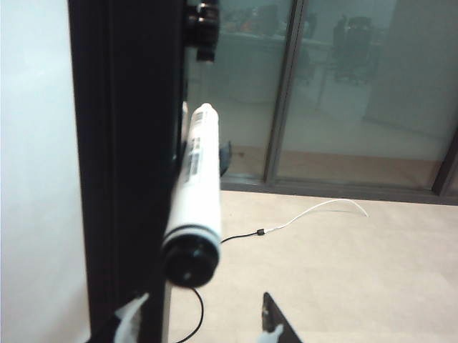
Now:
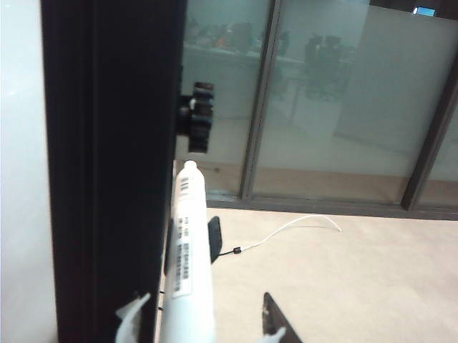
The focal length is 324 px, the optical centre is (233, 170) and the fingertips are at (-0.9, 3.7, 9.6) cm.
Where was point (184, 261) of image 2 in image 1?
[194, 163]
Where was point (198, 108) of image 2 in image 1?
[205, 12]
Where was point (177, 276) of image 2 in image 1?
[187, 173]
